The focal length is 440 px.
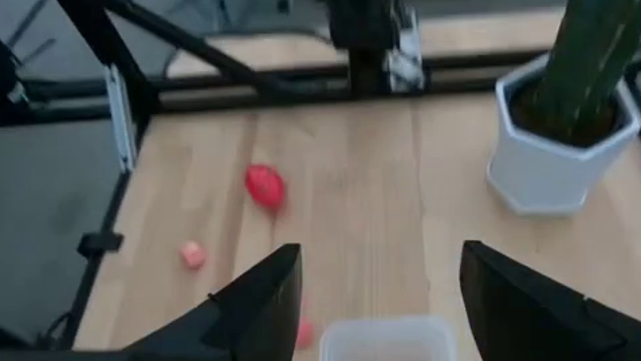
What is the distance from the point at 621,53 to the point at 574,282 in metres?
0.250

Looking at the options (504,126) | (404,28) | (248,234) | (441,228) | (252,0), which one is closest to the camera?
(504,126)

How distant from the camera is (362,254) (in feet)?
1.731

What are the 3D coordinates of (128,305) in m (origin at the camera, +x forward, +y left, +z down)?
(0.536, 0.235, 0.152)

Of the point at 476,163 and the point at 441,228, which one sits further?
the point at 476,163

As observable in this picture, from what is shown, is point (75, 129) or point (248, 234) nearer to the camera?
point (248, 234)

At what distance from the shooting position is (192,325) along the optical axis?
0.065 m

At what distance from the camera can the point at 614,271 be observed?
0.467 metres

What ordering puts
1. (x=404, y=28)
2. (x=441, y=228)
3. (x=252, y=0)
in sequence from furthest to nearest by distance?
(x=252, y=0)
(x=404, y=28)
(x=441, y=228)

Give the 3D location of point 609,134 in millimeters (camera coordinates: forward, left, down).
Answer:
(422, -290, -46)

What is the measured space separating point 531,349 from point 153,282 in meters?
0.545

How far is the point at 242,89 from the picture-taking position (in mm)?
716

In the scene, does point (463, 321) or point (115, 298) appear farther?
point (115, 298)

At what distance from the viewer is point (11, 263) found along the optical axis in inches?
63.14

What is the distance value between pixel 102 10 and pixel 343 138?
35.9 centimetres

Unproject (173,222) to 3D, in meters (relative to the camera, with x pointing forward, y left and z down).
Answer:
(0.599, 0.199, 0.057)

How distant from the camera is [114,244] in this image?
58.6cm

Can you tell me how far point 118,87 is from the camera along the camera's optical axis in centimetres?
64.7

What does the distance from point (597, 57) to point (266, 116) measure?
0.461 m

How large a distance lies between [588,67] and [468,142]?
0.237 m

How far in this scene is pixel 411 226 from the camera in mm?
539

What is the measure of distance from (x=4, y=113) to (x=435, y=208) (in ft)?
2.326

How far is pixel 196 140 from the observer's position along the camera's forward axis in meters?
0.682
